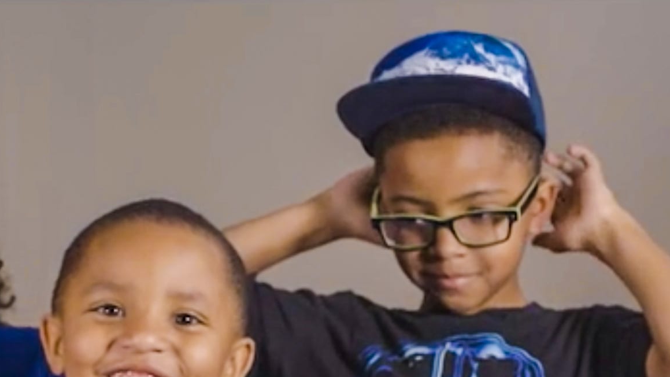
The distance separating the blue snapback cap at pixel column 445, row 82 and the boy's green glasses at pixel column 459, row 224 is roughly 0.13 meters.
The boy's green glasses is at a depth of 1.41 meters.
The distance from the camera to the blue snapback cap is 1.45 meters.
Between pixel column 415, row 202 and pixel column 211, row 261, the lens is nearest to pixel column 211, row 261.
